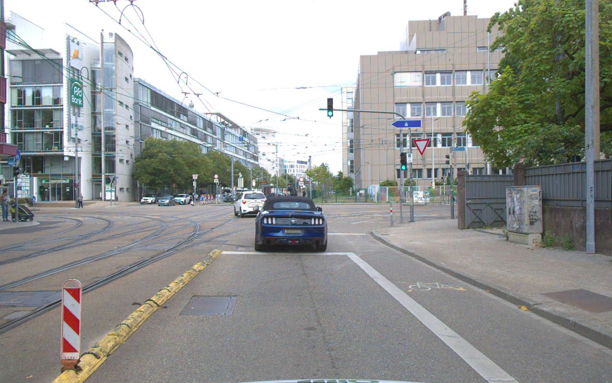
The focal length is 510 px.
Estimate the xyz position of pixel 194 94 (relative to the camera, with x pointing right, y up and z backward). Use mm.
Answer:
(-4686, 3596, -20736)

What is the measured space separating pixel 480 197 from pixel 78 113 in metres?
73.5

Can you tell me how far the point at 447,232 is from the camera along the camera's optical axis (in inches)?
667

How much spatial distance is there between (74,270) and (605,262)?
32.8ft

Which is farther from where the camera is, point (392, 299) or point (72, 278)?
point (72, 278)

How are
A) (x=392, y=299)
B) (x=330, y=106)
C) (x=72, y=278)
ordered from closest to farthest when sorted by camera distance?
(x=392, y=299), (x=72, y=278), (x=330, y=106)

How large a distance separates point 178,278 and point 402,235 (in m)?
9.60

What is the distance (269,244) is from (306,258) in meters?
1.04

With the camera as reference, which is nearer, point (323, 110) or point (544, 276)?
point (544, 276)

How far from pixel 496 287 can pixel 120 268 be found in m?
7.14

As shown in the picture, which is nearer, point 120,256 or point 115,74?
point 120,256

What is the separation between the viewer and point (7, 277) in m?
9.47

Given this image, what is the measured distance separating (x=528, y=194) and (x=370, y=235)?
276 inches

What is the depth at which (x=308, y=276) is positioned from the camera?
31.4 feet

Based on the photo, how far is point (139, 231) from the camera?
20.8 m

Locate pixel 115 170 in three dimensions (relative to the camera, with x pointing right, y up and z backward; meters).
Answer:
(-30.05, 2.58, -79.31)

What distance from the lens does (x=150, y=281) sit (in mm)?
8793

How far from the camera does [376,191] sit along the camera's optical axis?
6699cm

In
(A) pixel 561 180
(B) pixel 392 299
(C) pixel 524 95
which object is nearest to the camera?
(B) pixel 392 299

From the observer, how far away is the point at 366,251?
13385mm

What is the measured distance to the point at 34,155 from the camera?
7710 centimetres

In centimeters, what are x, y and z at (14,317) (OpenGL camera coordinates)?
(-373, -155, -647)

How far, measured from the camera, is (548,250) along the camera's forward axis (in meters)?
11.2
